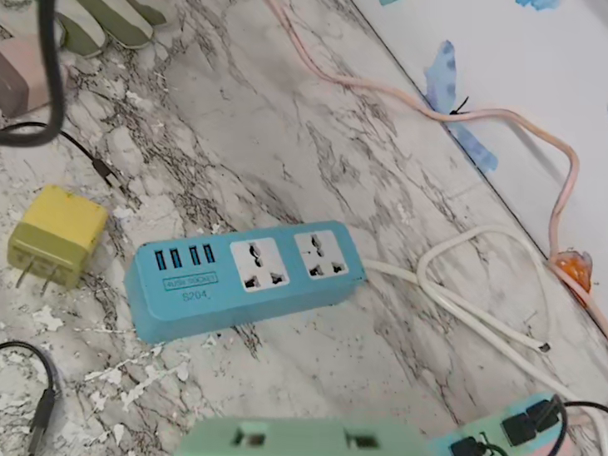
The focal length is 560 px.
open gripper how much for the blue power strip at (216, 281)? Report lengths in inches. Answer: 2.2
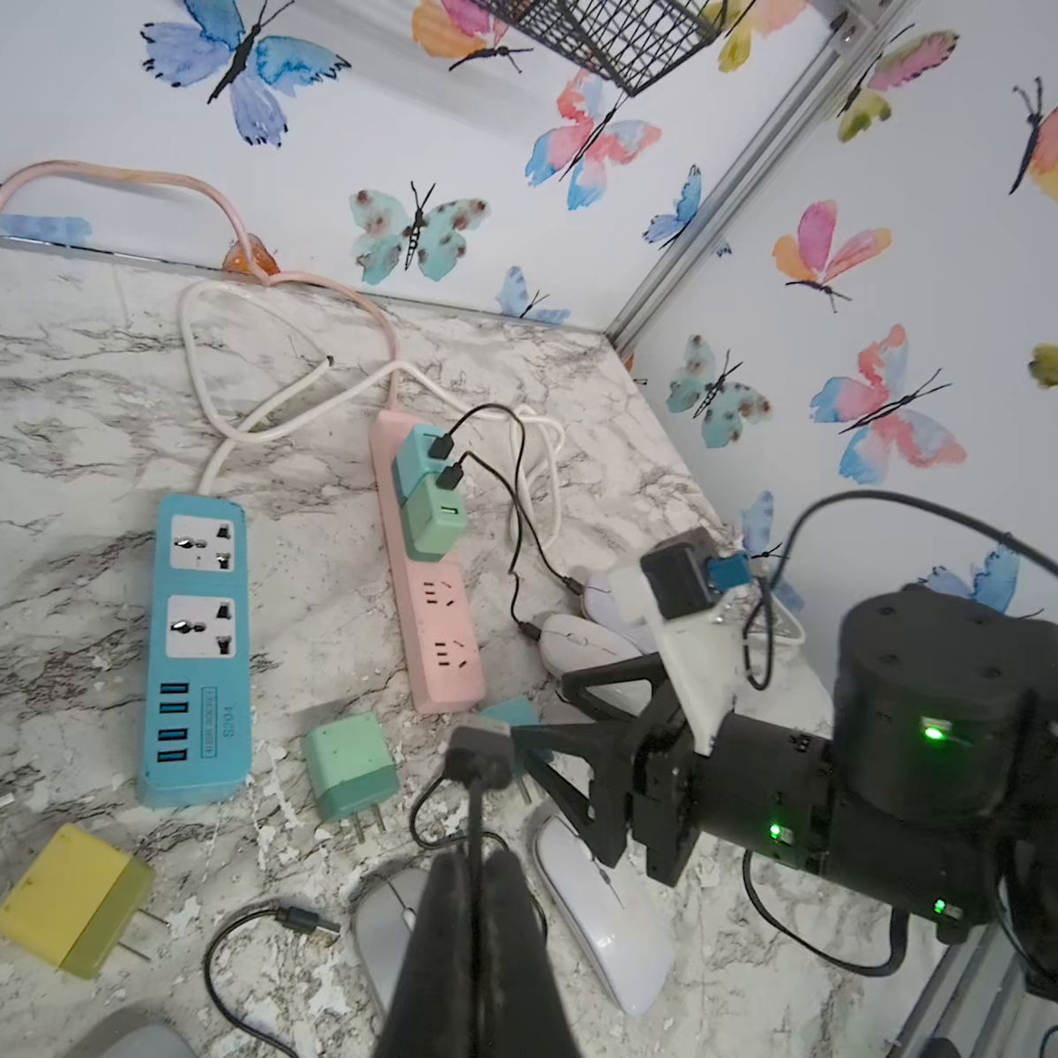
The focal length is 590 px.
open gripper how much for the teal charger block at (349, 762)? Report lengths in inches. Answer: 1.7
